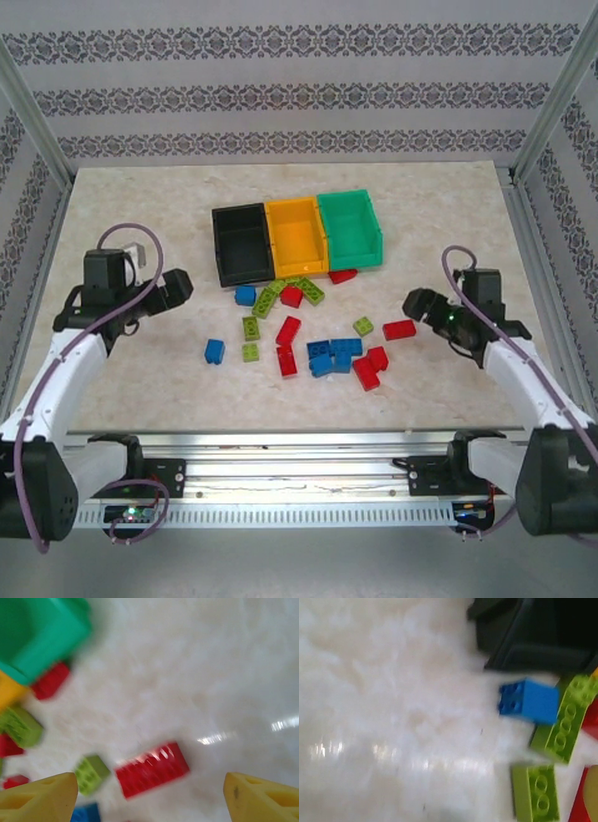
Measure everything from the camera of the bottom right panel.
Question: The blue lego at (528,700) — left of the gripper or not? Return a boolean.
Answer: false

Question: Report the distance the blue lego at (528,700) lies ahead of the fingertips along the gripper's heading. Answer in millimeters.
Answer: 145

